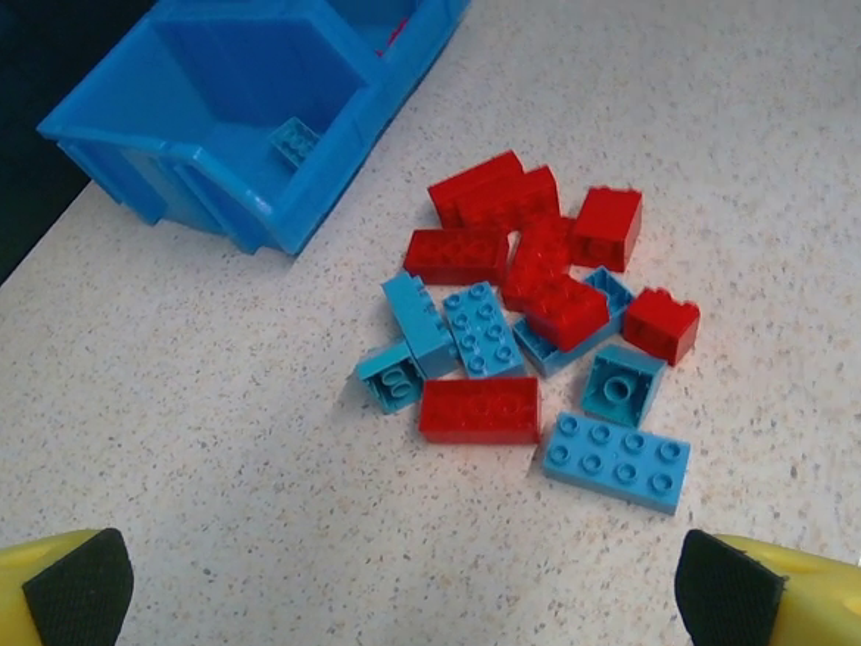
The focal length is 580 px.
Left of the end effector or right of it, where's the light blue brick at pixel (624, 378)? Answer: Right
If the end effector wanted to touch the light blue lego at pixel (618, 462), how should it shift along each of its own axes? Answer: Right by 104 millimetres, down by 100 millimetres, forward by 156 millimetres
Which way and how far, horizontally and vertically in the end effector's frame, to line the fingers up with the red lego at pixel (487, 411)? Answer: Right by 45 millimetres, down by 96 millimetres
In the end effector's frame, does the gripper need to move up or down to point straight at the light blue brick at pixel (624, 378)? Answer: Down
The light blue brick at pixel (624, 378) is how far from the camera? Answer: Approx. 290 millimetres
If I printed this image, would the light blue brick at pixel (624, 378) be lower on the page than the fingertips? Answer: No
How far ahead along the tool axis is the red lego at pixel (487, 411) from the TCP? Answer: Approx. 194 millimetres
